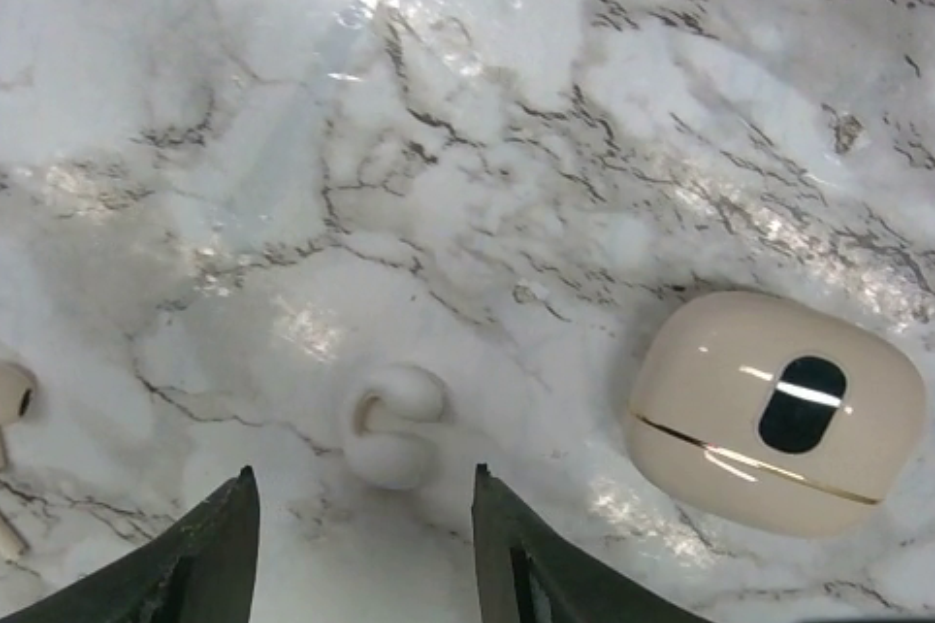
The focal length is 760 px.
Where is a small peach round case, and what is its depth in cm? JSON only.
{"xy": [774, 416], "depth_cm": 14.3}
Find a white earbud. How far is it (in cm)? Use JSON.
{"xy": [386, 459], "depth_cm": 18.3}
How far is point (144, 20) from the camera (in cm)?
16.2
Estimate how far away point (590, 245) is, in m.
0.16
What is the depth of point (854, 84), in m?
0.15
